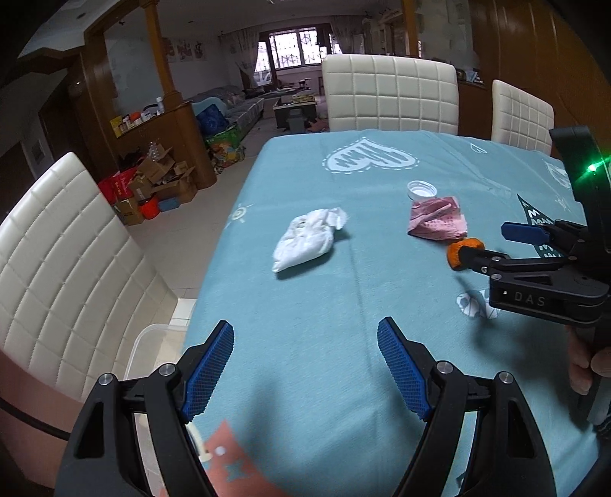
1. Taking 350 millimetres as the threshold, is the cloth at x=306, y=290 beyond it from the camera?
no
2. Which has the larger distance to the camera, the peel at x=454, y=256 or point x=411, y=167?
point x=411, y=167
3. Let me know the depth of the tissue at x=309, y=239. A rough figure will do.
208 millimetres
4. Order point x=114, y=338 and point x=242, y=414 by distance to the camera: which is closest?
point x=242, y=414
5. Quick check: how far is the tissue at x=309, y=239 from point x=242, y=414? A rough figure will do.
154 millimetres
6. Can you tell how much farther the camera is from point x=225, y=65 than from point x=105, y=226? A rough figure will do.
3401 millimetres
